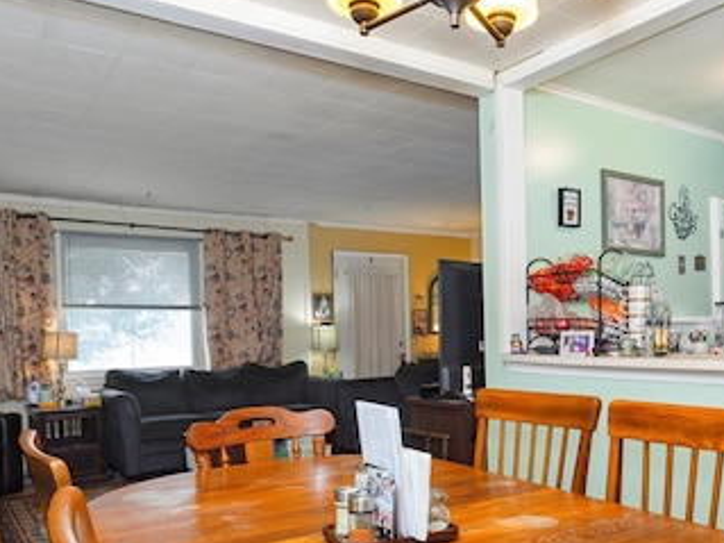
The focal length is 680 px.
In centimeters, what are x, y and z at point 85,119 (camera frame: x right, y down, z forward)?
(-155, -85, 412)

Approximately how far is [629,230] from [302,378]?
3705mm

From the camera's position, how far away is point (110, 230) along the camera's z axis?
21.3ft

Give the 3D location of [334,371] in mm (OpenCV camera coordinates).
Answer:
(-273, 1114, 7456)

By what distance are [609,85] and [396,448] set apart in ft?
9.80

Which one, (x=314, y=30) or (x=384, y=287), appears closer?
(x=314, y=30)

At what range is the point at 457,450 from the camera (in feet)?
10.5

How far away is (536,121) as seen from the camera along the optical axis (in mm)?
3532

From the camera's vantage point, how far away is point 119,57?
10.7 feet

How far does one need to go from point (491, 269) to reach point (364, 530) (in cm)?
245

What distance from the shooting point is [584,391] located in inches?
112

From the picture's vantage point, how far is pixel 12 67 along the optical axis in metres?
3.38

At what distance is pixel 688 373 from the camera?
2.42 meters

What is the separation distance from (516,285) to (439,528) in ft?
7.59

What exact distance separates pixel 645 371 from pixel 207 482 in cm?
176

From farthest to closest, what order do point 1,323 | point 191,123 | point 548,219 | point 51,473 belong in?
point 1,323 > point 191,123 > point 548,219 > point 51,473

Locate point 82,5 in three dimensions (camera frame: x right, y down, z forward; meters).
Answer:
(-1.05, -1.00, 2.80)

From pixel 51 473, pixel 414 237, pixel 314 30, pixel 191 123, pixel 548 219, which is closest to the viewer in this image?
pixel 51 473

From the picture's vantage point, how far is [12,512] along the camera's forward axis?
14.6ft

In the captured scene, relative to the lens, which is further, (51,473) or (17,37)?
(17,37)

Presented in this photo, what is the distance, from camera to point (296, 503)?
148 centimetres

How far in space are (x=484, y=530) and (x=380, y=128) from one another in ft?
11.0

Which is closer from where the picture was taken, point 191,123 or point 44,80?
point 44,80
